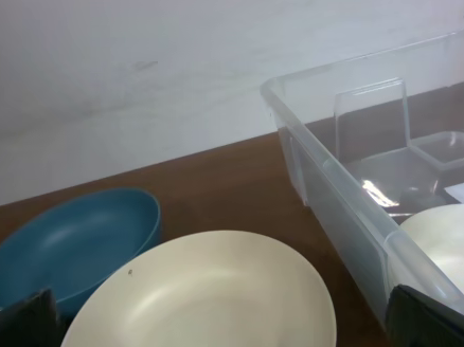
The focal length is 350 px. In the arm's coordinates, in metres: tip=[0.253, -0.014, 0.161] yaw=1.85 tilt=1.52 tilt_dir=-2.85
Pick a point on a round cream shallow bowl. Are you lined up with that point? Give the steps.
Round cream shallow bowl: pixel (215, 307)
Going straight down, the gripper lands: below the picture
Gap right in the picture ≈ -0.048 m
Gap up in the picture ≈ 0.151 m
Picture right, in the arm's axes = (cos(yaw), sin(yaw)) = (cos(1.85), sin(1.85)) = (-0.276, 0.961)
Picture up, in the arm's axes = (-sin(yaw), cos(yaw)) = (-0.961, -0.276)
Move = gap right * picture right + gap up * picture up = -0.048 * (-0.276, 0.961) + 0.151 * (-0.961, -0.276) = (-0.132, -0.088) m
Goal = tip + move = (0.253, -0.014) + (-0.132, -0.088) = (0.121, -0.102) m
Length of the move = sqrt((-0.132)^2 + (-0.088)^2) = 0.159 m
Lined up (within 0.02 m)? 0.159 >= 0.02, so no
